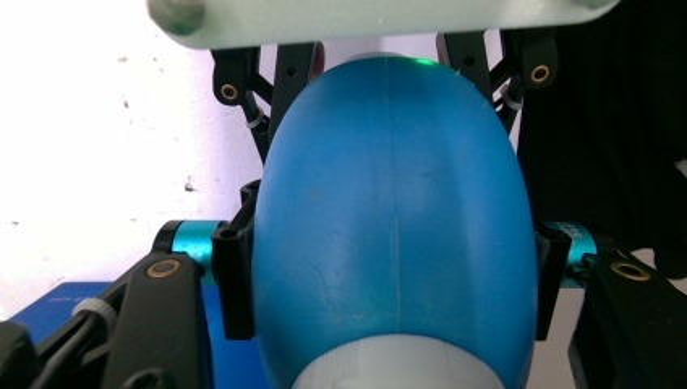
The camera depth at the blue bottle at (389, 226) is 2.5 inches.
Seen from the camera, the spot at (198, 55) lies at a depth of 9.6 inches.
The distance between the camera and the spot at (506, 250) comes out to 2.6 inches.
Of the spot at (357, 132) and the spot at (101, 248), the camera is farther from the spot at (101, 248).
Comparing the spot at (613, 190) with the spot at (478, 344), the nearer to the camera is the spot at (478, 344).
Along the camera's viewing axis, the spot at (379, 123) is 2.8 inches out.
